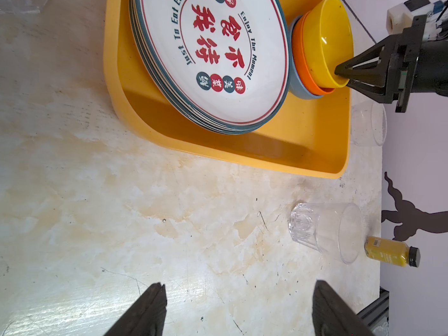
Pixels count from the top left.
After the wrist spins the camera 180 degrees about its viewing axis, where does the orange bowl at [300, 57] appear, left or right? left
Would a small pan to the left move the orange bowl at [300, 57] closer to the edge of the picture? yes
